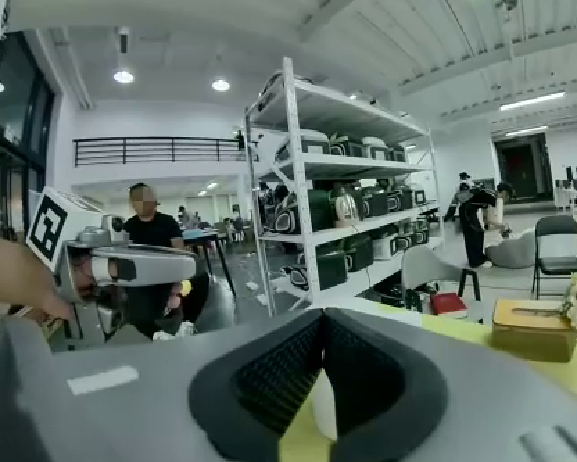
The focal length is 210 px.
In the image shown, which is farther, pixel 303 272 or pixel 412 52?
pixel 412 52

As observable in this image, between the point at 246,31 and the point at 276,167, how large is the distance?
133.1 cm

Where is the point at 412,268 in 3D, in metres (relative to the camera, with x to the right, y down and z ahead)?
(0.816, 0.270, 1.242)

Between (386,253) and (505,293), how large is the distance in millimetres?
1493

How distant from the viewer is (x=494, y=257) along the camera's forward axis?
1985mm

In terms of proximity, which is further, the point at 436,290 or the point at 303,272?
the point at 436,290

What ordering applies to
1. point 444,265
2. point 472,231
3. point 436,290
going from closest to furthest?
1. point 444,265
2. point 436,290
3. point 472,231

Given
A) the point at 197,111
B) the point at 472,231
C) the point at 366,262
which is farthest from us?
the point at 197,111

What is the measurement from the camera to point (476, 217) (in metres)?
2.14

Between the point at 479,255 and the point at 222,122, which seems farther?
the point at 222,122

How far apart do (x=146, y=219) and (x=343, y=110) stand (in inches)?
70.23

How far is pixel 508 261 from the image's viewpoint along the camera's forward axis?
1.79m

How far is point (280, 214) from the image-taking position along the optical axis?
127.4cm

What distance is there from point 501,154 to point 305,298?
5.98 metres

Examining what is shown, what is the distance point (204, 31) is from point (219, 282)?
9.695ft

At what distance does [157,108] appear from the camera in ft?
18.03

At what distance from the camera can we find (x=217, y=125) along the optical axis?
259.33 inches

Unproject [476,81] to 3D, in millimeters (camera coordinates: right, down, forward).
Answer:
(2936, -2379, 1997)

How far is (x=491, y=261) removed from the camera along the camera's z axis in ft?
6.76

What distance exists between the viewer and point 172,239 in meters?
1.73

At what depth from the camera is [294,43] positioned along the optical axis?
4.929 feet

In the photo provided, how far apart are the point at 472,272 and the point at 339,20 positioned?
218.3 centimetres

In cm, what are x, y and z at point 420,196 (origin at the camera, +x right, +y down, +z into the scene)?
(139.1, -34.9, 190.8)
